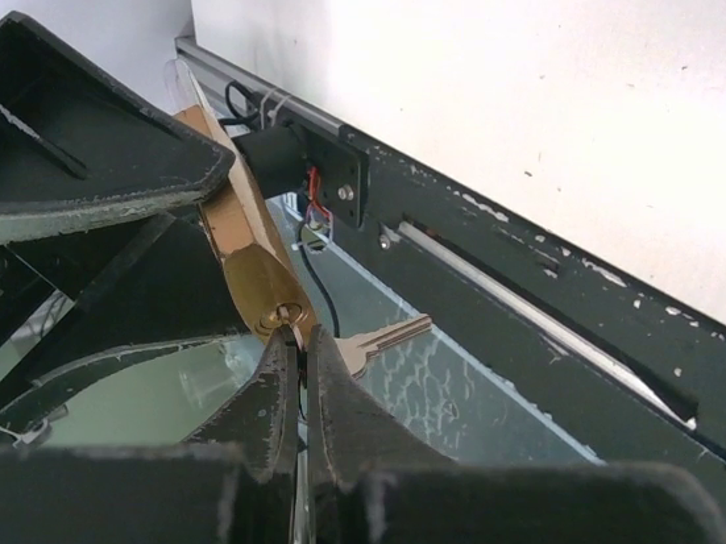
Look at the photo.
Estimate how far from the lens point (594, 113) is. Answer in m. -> Roughly 0.292 meters
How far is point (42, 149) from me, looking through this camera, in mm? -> Roughly 134 millimeters
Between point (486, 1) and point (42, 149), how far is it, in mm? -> Roughly 266 millimeters
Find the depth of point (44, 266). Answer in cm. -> Roughly 18.8 centimeters
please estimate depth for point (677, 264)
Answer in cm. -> Roughly 28.6 centimeters
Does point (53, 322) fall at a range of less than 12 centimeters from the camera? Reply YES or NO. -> NO
